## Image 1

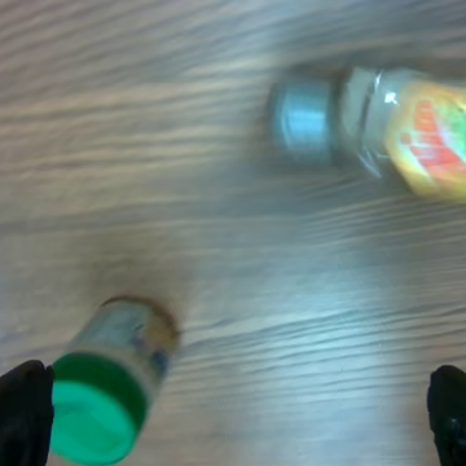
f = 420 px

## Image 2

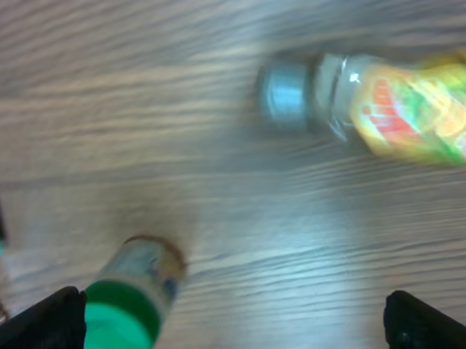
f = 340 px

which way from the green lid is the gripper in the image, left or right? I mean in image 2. Right.
